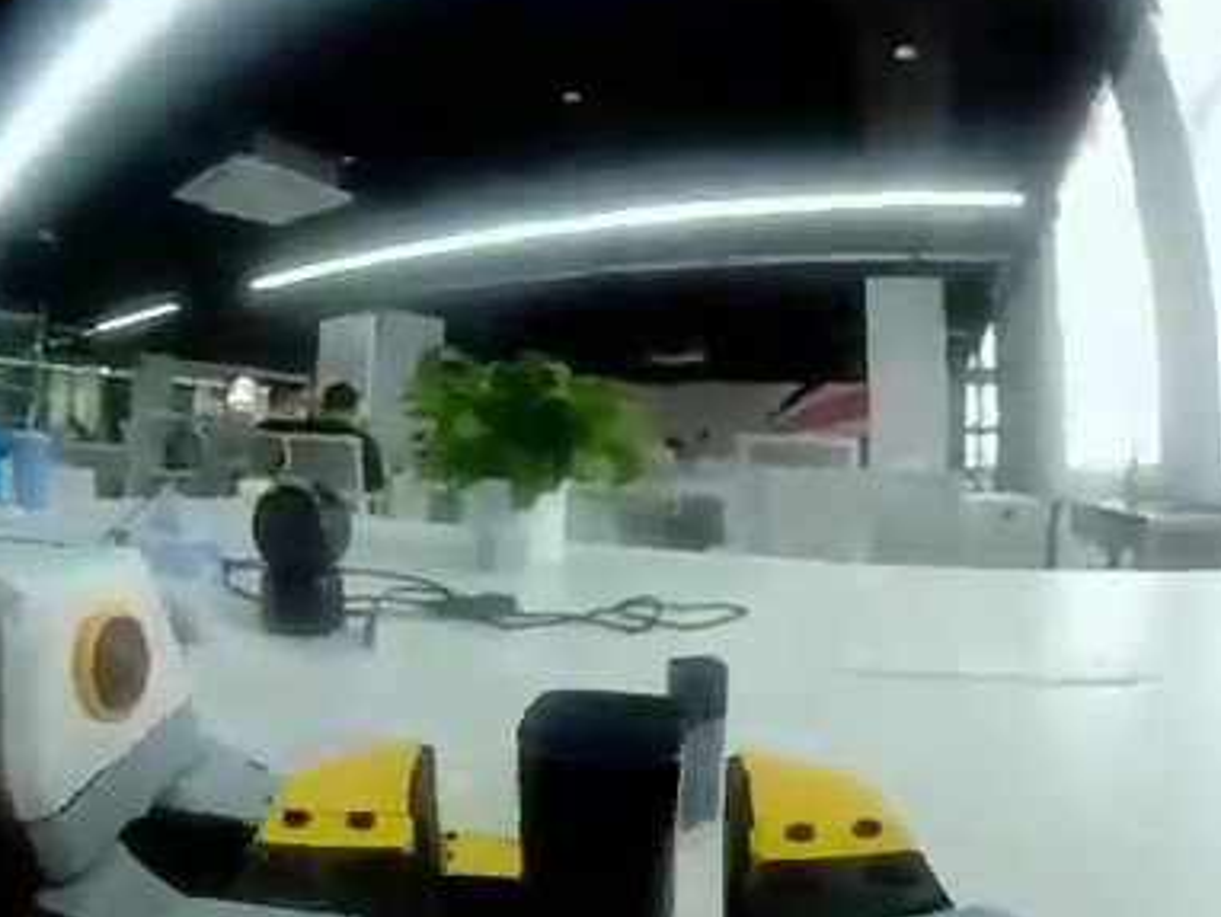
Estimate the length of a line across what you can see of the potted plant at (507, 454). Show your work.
True size: about 29.9 cm
Endpoints: (423, 471), (636, 428)
Size in the image = sqrt((636 - 423)^2 + (471 - 428)^2) = 217 px
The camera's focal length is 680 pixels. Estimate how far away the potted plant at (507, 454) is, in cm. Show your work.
Depth = focal length * true size / size in the image = 680 * 29.9 / 217 = 93.7 cm
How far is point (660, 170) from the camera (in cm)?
367.9
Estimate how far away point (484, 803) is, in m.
0.290
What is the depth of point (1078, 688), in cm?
41.6
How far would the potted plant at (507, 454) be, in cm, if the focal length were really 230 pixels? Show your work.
Depth = focal length * true size / size in the image = 230 * 29.9 / 217 = 31.7 cm
